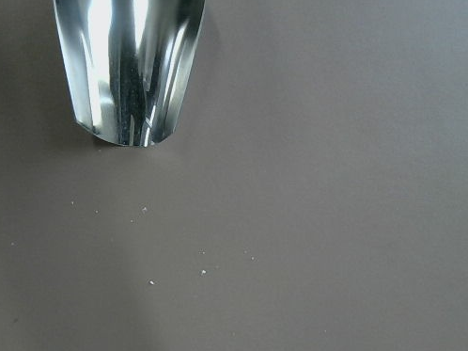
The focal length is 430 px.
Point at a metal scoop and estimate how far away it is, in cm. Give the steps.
Pixel: (129, 28)
Endpoints: (64, 61), (192, 61)
Size in pixels = 192 - 64 = 128 px
Real size ≈ 8.5 cm
Depth = focal length · real size / size in pixels = 430 · 8.5 / 128 = 28.6 cm
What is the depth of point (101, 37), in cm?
28.9
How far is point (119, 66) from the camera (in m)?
0.294
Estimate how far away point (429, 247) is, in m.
0.329
